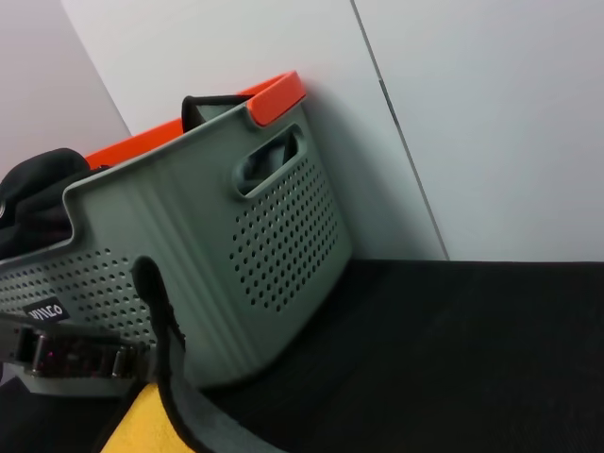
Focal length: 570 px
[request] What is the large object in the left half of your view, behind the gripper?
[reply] It is a plastic storage basket.
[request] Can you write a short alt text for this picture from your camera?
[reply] A perforated grey-green basket with an orange rim, holding dark items, sits on a black surface against a pale wall.
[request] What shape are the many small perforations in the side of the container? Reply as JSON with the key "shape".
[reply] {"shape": "round"}
[request] which is nearer, the box located at (218, 256) or the spot at (21, 395)
[reply] the box located at (218, 256)
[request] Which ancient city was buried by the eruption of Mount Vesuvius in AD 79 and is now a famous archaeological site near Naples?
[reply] Pompeii was buried by that eruption.
[request] Give me the direct distance from the spot at (21, 395) to the spot at (538, 54). (Unit: centimeters)
[reply] 59.2 centimeters
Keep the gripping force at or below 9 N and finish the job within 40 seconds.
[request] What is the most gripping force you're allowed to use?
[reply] You asked me to keep the gripping force to no more than 9 N.
